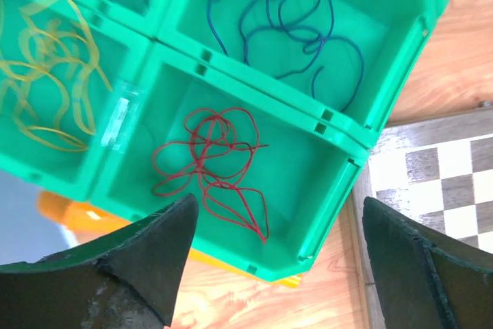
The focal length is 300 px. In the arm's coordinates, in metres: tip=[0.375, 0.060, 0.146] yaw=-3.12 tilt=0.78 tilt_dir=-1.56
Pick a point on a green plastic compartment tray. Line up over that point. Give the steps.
Green plastic compartment tray: pixel (305, 169)
Going straight down, the gripper lands at: (277, 170)
Error right in the picture ≈ 0.026 m
Error up in the picture ≈ 0.000 m
Picture right, in the arm's axes = (cos(yaw), sin(yaw)) = (cos(-3.12), sin(-3.12)) = (-1.000, -0.022)
Picture up, in the arm's axes = (-sin(yaw), cos(yaw)) = (0.022, -1.000)
Move = error right × picture right + error up × picture up = 0.026 × (-1.000, -0.022) + 0.000 × (0.022, -1.000) = (-0.026, -0.001) m
Target = tip + move = (0.375, 0.060) + (-0.026, -0.001) = (0.349, 0.059) m
Distance to move = √((-0.026)² + (-0.001)²) = 0.026 m
Lined up already (within 0.02 m)? 0.026 ≥ 0.02, so no
